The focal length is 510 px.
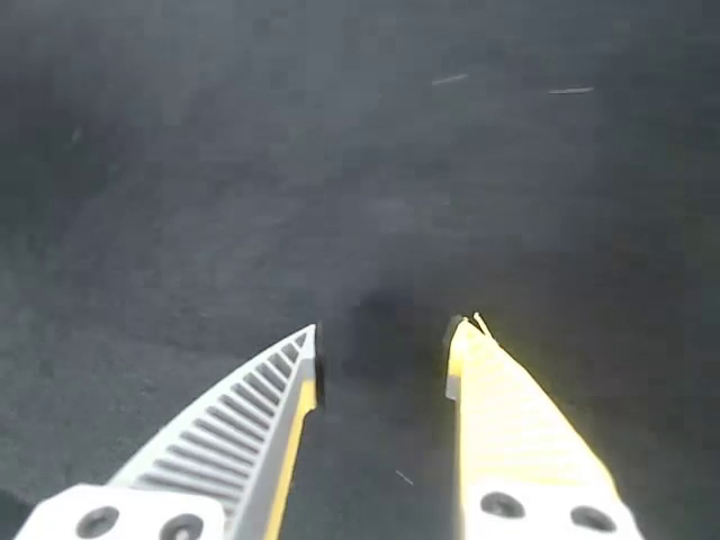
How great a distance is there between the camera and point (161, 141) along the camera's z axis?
0.441 ft

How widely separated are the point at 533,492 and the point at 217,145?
10.6 cm

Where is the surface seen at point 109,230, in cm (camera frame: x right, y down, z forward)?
(-6.6, -0.9, 14.4)

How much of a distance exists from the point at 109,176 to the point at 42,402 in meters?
0.082

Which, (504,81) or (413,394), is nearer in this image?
(504,81)

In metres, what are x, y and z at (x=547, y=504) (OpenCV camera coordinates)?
(0.028, 0.034, 0.071)

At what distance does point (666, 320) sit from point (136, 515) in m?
0.141

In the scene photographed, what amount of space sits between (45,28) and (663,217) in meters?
0.166

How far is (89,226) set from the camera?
14.4cm

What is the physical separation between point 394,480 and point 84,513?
120 millimetres

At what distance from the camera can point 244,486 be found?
80mm

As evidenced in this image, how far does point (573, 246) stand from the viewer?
5.45 inches

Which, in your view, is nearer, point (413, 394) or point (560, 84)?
point (560, 84)

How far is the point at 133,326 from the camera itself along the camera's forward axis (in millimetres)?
154

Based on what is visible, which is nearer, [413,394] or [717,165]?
[717,165]

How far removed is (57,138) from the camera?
0.138 meters

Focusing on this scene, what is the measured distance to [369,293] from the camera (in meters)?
0.146

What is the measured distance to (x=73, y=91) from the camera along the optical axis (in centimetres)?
13.4

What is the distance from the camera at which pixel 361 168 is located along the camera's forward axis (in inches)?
5.24

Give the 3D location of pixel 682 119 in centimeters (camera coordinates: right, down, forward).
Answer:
(8.1, -3.5, 12.5)

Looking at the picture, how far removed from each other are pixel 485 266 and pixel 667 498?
0.350 feet
